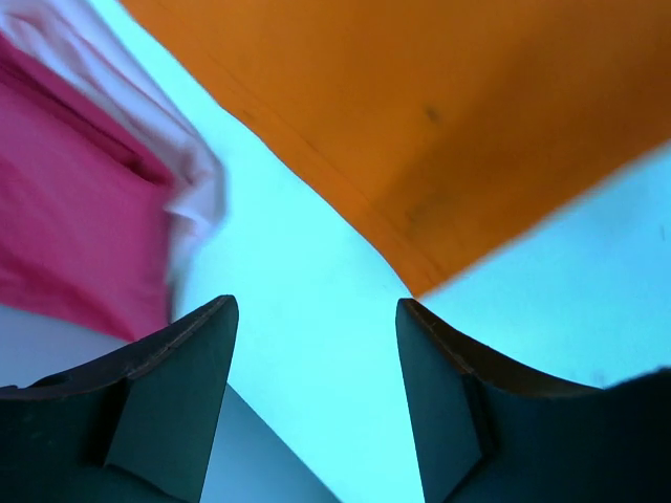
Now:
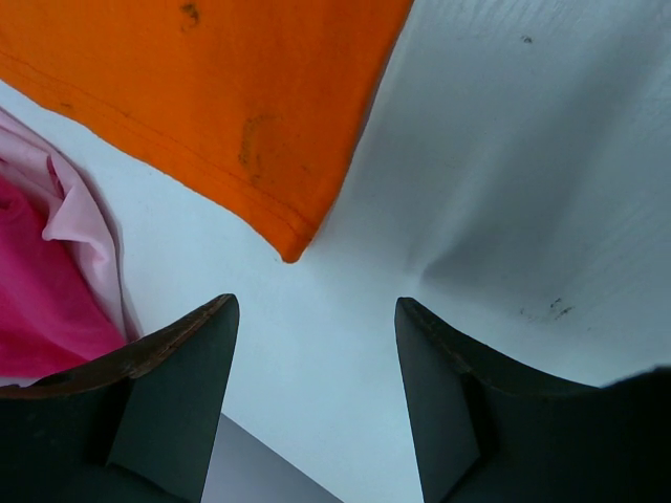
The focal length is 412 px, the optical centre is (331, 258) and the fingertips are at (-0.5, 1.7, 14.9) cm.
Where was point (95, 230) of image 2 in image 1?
[208, 213]
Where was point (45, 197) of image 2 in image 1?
[177, 175]
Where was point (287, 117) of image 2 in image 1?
[468, 207]
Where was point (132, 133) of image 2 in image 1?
[309, 162]
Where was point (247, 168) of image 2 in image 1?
[411, 224]
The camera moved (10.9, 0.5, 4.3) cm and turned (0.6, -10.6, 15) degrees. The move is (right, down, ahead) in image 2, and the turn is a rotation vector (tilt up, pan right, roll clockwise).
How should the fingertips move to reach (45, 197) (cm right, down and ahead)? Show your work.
Match in image 1: (177, 175)
Lens distortion: small
Corrected for the turn = (177, 175) rotated by (-0.6, 10.6, -15) degrees = (244, 214)
Parallax in x = 244 - 45 = 199 px
Pixels from centre = 244 - 331 = -87 px
Depth = (focal length · move right - pixels from centre · move ahead) / parallax = (412 · 10.9 - (-87) · 4.3) / 199 = (4490.8 - (-374.1)) / 199 = 4864.9 / 199 = 24.4 cm
Right of the camera ≈ -17.2 cm
Down from the camera ≈ -3.7 cm
From the fingertips = (right, down, depth) - fingertips = (-17.2, -3.7, 24.4) - (-0.5, 1.7, 14.9) = (-16.7, -5.4, 9.5) cm
Would closing now pinch that exact spot? no
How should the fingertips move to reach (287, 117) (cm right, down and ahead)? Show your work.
Match in image 1: (468, 207)
Lens distortion: small
Corrected for the turn = (468, 207) rotated by (-0.6, 10.6, -15) degrees = (539, 161)
Parallax in x = 539 - 287 = 252 px
Pixels from centre = 539 - 331 = 208 px
Depth = (focal length · move right - pixels from centre · move ahead) / parallax = (412 · 10.9 - 208 · 4.3) / 252 = (4490.8 - 894.4) / 252 = 3596.4 / 252 = 14.3 cm
Right of the camera = (x - centre x) · depth / focal length = (287 - 331) · 14.3 / 412 = -1.5 cm
Down from the camera = (y - centre y) · depth / focal length = (117 - 258) · 14.3 / 412 = -4.9 cm
From the fingertips = (right, down, depth) - fingertips = (-1.5, -4.9, 14.3) - (-0.5, 1.7, 14.9) = (-1.0, -6.6, -0.6) cm
Would closing now pinch that exact spot? no
